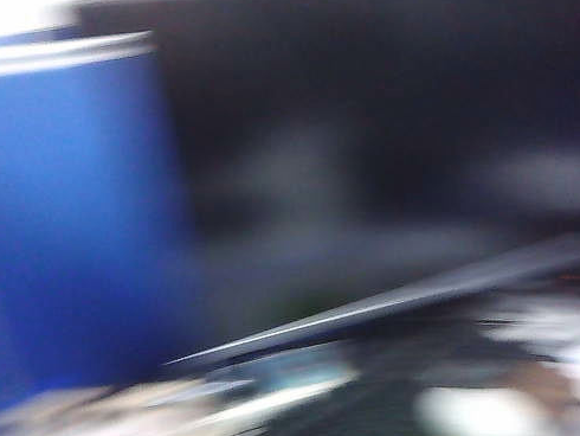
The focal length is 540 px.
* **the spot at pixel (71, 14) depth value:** 45.9 centimetres
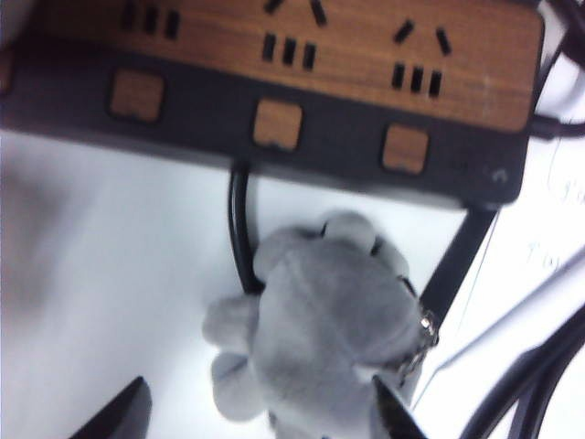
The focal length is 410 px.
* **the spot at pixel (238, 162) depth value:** 13.7 centimetres
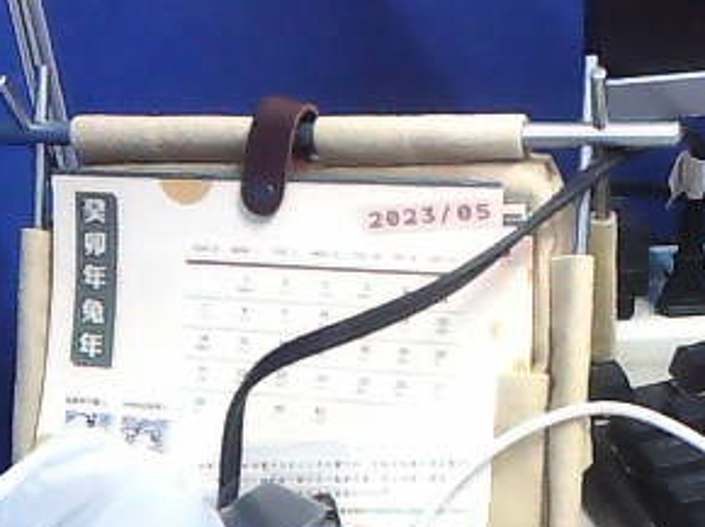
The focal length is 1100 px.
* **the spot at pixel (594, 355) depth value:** 40.5 centimetres
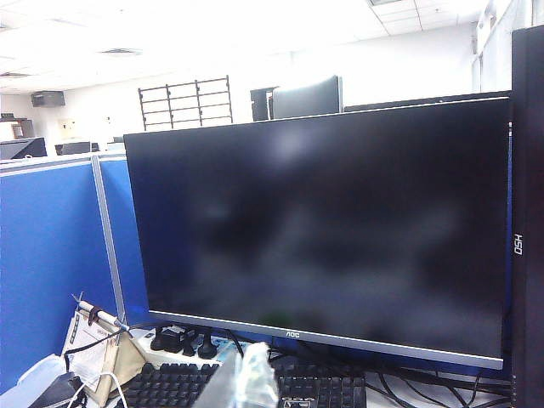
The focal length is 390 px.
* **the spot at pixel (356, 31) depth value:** 590.2 centimetres
